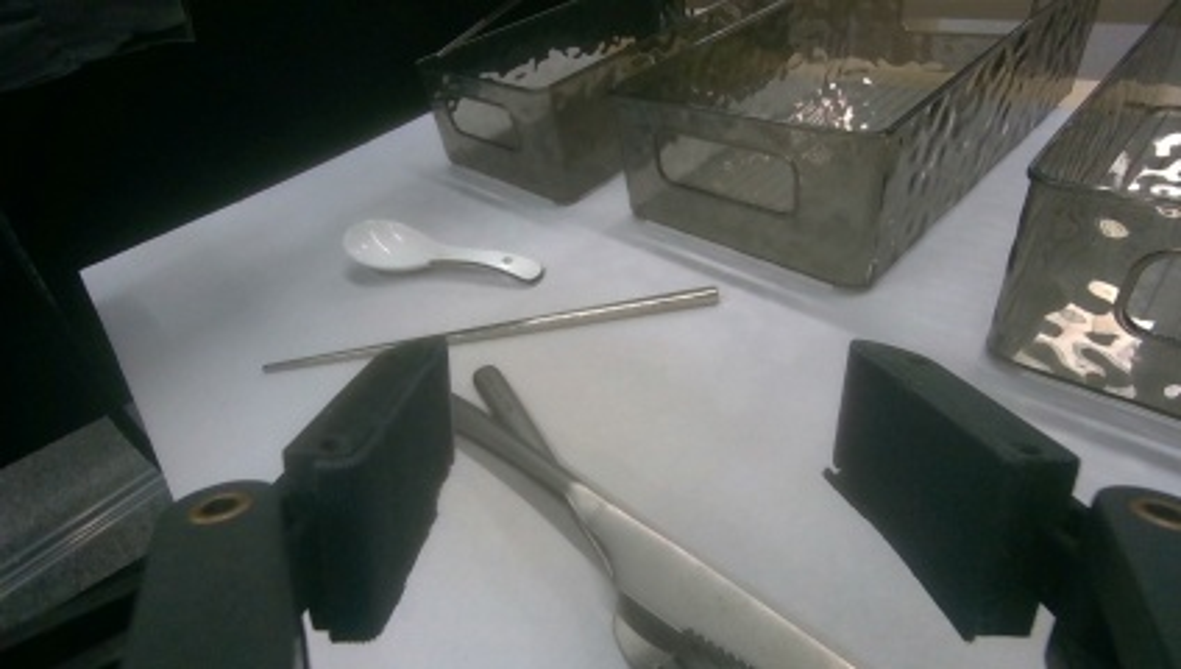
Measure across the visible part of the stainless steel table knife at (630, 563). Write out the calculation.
Real span ≈ 2.1 cm
Edges: (616, 584), (652, 531)
Span in pixels = √((652 - 616)² + (584 - 531)²) = 64 px
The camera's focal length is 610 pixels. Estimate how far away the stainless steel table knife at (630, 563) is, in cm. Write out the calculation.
Depth = focal length · real span / span in pixels = 610 · 2.1 / 64 = 20.0 cm
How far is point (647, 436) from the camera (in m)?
0.240
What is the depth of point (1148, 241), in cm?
17.3
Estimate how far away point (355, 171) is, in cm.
51.0
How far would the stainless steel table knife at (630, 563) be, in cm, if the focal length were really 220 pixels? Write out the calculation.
Depth = focal length · real span / span in pixels = 220 · 2.1 / 64 = 7.2 cm
